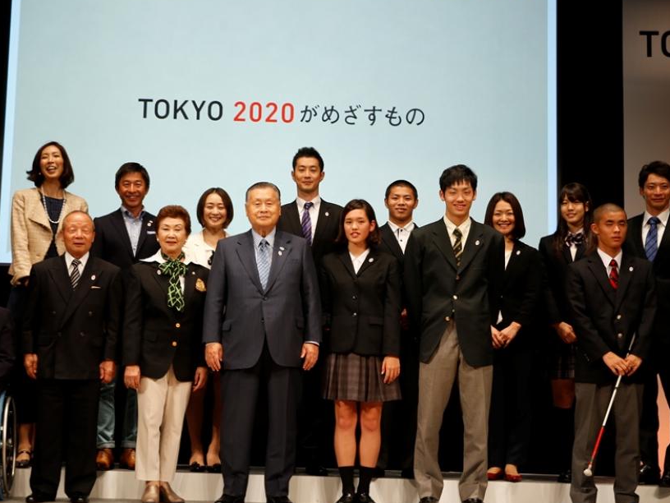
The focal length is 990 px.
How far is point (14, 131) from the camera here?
566 centimetres

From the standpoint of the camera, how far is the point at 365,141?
5794mm

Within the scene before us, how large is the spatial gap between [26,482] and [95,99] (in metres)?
2.27

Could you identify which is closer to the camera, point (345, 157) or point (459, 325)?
point (459, 325)

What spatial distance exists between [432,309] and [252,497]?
1254 mm

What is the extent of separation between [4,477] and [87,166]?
78.1 inches

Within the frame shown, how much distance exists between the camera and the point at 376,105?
5.81 metres

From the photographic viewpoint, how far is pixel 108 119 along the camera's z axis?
18.7 feet

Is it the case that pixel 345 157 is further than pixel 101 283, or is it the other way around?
pixel 345 157

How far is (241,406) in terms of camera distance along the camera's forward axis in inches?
177

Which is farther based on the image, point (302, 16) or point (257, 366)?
point (302, 16)

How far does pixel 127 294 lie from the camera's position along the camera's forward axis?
15.1ft

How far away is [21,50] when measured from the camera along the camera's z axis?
225 inches

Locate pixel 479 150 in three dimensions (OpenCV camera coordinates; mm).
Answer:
(830, -581, 5779)

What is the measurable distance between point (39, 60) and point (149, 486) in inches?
105

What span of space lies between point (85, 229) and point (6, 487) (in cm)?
123

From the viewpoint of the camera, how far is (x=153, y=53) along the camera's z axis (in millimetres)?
5781

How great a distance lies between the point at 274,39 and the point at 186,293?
6.30ft

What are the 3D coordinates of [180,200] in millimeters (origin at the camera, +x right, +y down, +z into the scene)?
(-895, -292, 5682)

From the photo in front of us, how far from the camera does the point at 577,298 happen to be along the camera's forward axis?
15.1ft

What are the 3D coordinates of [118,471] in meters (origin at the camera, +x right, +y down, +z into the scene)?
(-1.04, 1.05, 4.69)
